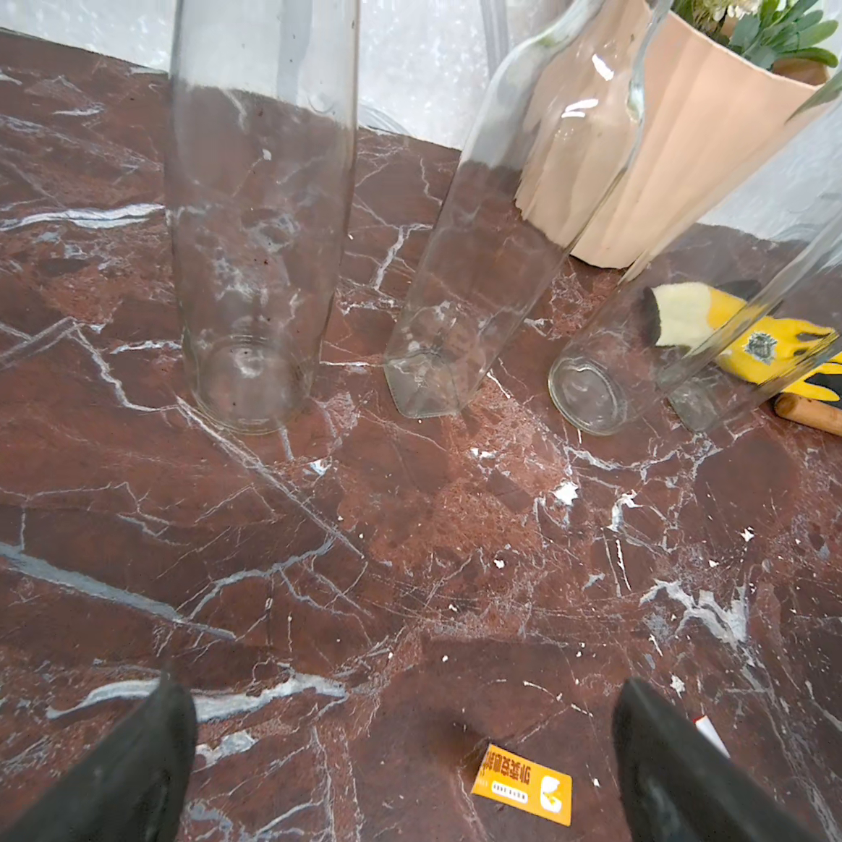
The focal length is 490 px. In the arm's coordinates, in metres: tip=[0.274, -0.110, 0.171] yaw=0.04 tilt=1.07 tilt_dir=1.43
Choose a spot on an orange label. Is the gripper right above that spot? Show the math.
Orange label: pixel (516, 782)
Where the gripper would land: (293, 744)
Error right in the image ≈ 0.112 m
Error up in the image ≈ -0.014 m
Image right, in the arm's axes = (cos(yaw), sin(yaw)) = (cos(0.04), sin(0.04)) = (0.999, 0.040)
Image up, in the arm's axes = (-sin(yaw), cos(yaw)) = (-0.040, 0.999)
Move = error right × image right + error up × image up = 0.112 × (0.999, 0.040) + (-0.014) × (-0.040, 0.999) = (0.112, -0.010) m
Goal = tip + move = (0.274, -0.110) + (0.112, -0.010) = (0.386, -0.120) m
Distance to move = √(0.112² + (-0.010)²) = 0.112 m
Lined up (within 0.02 m)? 0.112 ≥ 0.02, so no
